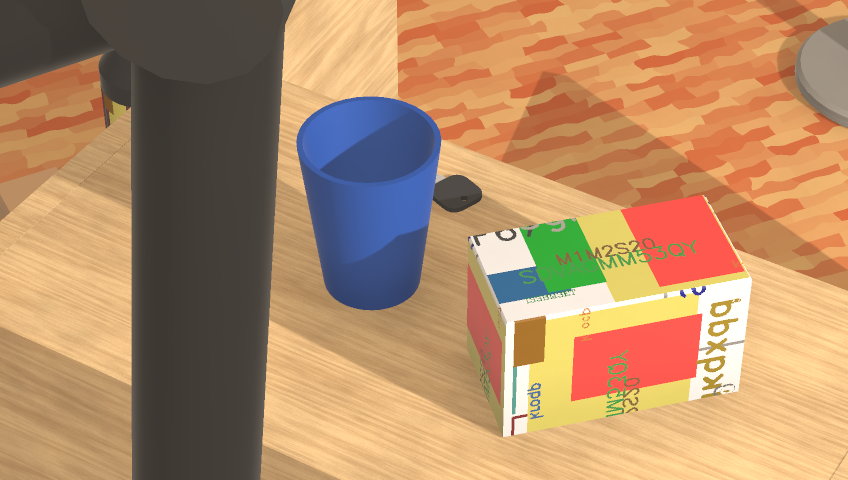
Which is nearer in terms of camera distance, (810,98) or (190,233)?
(190,233)

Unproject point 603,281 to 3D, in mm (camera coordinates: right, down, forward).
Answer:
(83, 19, 1054)

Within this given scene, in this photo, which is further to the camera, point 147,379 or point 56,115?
point 56,115

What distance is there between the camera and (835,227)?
5.030 feet

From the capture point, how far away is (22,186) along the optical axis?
1501 mm

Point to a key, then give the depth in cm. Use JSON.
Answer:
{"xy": [456, 193], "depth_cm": 121.4}

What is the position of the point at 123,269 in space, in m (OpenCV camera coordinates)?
(-0.155, 0.015, 1.174)

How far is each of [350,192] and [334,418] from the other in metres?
0.109

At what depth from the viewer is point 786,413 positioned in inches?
43.05

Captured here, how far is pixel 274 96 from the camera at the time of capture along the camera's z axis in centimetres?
75.9

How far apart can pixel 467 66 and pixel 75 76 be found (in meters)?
0.287

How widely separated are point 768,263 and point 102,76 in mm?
521

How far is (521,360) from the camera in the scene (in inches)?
41.37

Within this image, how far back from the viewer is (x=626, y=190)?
5.129ft

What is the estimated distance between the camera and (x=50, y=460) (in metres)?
1.191

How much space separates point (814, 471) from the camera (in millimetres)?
1065

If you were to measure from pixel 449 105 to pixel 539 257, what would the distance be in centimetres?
58.0

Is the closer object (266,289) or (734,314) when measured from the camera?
(266,289)
